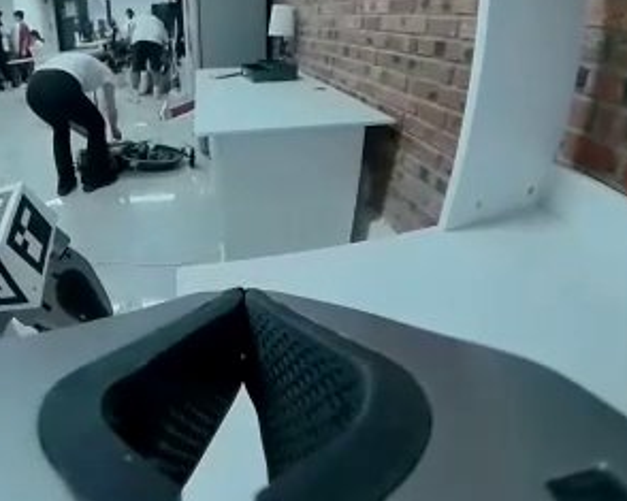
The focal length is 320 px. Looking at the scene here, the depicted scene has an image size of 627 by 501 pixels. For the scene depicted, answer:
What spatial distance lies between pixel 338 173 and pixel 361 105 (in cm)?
28.6

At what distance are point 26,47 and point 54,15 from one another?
58.2cm

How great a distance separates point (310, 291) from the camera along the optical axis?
38.6 centimetres

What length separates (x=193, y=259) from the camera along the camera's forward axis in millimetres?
1493

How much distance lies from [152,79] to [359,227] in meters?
3.662

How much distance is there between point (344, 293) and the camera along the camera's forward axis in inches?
15.19

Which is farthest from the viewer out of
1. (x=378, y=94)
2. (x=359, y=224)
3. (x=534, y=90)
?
(x=359, y=224)

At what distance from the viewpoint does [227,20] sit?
1.699 meters

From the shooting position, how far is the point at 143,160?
6.408 feet

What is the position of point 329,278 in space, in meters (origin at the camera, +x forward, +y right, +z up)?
(0.402, 0.019, -0.033)

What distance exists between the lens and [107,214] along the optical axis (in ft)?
5.321

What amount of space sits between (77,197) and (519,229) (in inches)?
85.61

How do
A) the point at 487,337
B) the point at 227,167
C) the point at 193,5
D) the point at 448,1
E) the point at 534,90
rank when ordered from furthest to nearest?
the point at 193,5 → the point at 227,167 → the point at 448,1 → the point at 534,90 → the point at 487,337

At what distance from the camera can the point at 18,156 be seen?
1.941 m

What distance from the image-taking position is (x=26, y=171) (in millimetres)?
1810

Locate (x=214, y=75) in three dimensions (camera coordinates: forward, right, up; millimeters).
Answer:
(1430, -500, 886)

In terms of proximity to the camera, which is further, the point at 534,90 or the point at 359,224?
the point at 359,224

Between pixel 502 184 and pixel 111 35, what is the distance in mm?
4380

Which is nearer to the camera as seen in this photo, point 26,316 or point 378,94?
point 26,316

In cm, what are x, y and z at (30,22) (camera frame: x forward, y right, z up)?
(237.0, -358.0, 265.2)

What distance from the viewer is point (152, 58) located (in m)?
3.093

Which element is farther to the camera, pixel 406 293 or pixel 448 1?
pixel 448 1

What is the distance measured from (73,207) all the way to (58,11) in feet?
10.561
